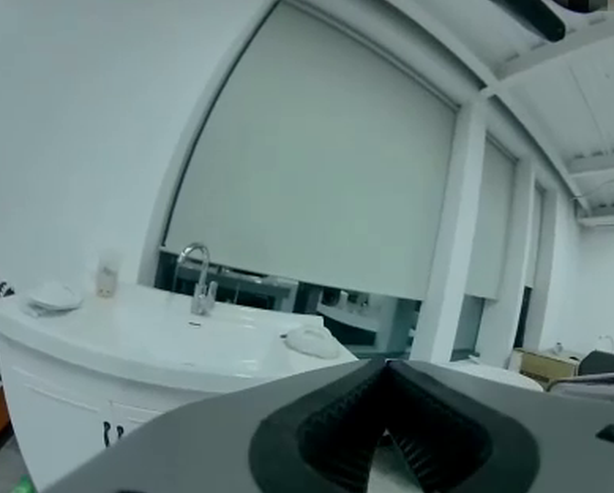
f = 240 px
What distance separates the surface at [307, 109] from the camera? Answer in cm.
approx. 97.2cm
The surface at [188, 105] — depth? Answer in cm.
approx. 78.9cm
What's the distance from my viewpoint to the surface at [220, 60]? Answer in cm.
approx. 80.4cm
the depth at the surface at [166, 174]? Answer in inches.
approx. 31.1in
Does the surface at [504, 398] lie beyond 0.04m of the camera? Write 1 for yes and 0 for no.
1
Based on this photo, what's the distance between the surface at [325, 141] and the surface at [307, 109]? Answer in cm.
approx. 16.3cm
